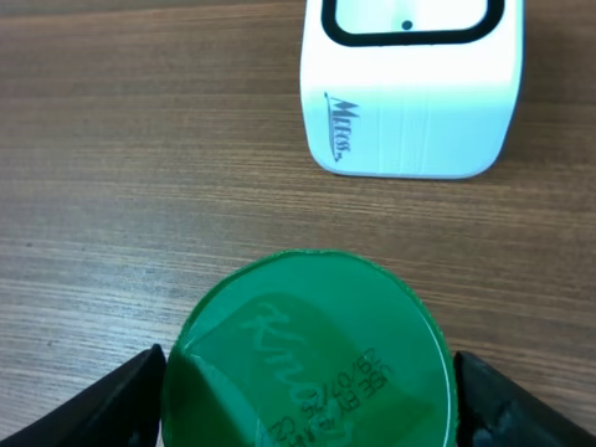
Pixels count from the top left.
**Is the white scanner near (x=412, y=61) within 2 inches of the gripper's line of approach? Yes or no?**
No.

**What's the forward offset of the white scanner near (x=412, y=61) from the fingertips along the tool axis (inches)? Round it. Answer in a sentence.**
Ignoring sideways offset, the white scanner near (x=412, y=61) is ahead of the fingertips along the gripper's axis by 4 inches.

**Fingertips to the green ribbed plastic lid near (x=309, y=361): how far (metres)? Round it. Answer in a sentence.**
The distance from the fingertips to the green ribbed plastic lid near (x=309, y=361) is 0.01 metres.

